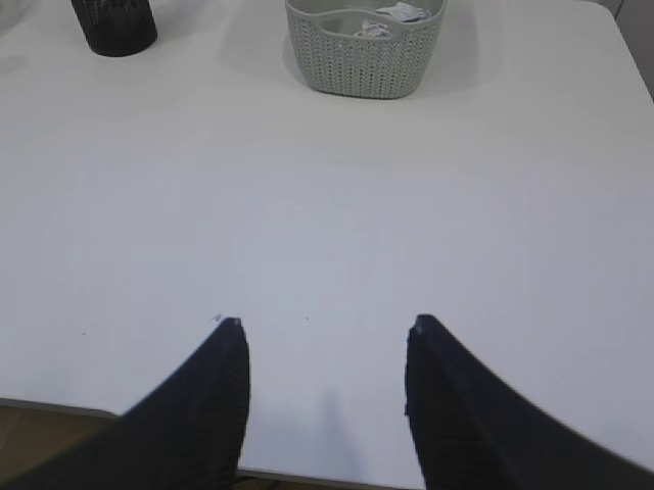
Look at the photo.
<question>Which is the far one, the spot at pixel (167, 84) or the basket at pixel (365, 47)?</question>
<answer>The more distant is the spot at pixel (167, 84).</answer>
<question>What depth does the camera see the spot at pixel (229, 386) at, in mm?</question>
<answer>The depth is 98 mm.</answer>
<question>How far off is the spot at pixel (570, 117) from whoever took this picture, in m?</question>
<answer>Roughly 0.511 m from the viewpoint.</answer>
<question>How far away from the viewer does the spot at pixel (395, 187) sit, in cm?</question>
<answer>About 45.5 cm.</answer>
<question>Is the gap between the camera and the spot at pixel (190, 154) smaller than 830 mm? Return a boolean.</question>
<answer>True</answer>
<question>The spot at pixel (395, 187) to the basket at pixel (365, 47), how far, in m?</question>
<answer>About 0.135 m.</answer>
